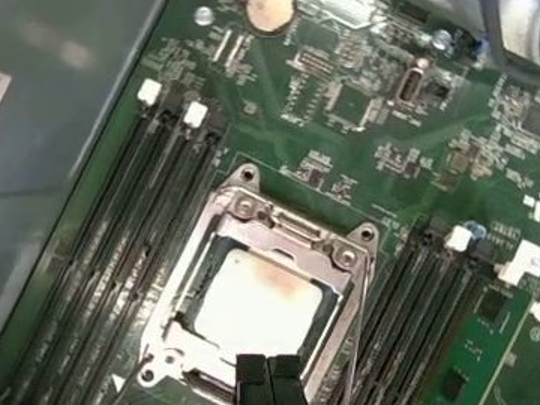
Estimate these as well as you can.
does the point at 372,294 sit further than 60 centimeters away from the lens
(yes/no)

No

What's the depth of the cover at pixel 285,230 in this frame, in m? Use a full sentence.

The distance between the lens and the cover at pixel 285,230 is 0.25 meters.

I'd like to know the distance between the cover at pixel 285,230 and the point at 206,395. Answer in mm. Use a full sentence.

The point at 206,395 lies at a distance from the cover at pixel 285,230 of about 75 millimeters.

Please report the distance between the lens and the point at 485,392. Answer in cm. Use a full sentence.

The distance from the camera to the point at 485,392 is 23 centimeters.

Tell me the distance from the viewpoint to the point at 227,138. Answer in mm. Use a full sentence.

The point at 227,138 lies at roughly 249 millimeters from the camera.

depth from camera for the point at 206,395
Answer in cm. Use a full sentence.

From where the picture was taken, the point at 206,395 is about 25 centimeters away.

